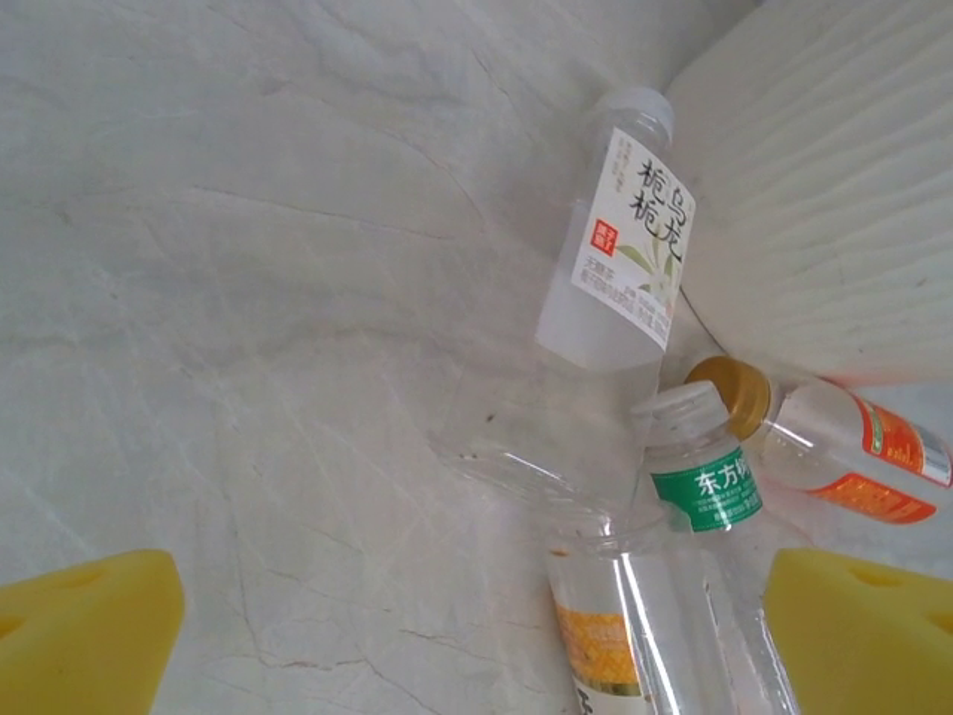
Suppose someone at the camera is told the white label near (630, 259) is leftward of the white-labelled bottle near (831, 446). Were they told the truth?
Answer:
Yes.
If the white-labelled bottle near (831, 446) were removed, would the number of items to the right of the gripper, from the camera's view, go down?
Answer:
Yes.
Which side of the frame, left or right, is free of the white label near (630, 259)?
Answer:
Left.
